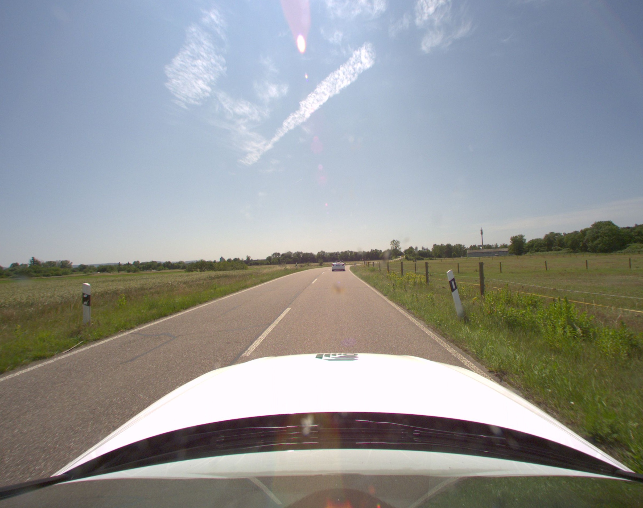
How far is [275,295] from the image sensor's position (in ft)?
36.1

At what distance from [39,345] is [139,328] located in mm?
1642

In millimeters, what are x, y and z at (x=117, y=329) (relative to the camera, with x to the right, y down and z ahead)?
(-4576, 1697, 6030)

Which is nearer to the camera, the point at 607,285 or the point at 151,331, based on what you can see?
the point at 151,331

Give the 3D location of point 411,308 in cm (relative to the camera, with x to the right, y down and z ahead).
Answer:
(257, 153, 721)

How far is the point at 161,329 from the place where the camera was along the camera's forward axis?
606 centimetres

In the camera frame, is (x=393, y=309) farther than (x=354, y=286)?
No

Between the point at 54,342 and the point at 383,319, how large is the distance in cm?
653

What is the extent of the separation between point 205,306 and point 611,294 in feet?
51.0

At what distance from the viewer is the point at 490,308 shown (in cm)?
553

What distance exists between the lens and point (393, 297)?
9.12m

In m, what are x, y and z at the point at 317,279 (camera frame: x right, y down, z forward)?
(-0.24, 1.92, 19.77)

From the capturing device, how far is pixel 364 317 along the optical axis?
6.52 meters

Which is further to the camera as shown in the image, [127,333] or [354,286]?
[354,286]

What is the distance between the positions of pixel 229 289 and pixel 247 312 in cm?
578

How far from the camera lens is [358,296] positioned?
1030 centimetres

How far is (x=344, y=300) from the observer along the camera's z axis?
30.4ft

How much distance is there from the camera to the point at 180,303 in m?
8.61

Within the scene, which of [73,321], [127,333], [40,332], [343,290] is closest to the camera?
[127,333]

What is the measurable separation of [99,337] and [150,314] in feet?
5.86

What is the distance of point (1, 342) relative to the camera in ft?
18.1

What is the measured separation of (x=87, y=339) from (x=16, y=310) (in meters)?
7.23

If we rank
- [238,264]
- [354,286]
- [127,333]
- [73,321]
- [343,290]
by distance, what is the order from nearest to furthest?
1. [127,333]
2. [73,321]
3. [343,290]
4. [354,286]
5. [238,264]
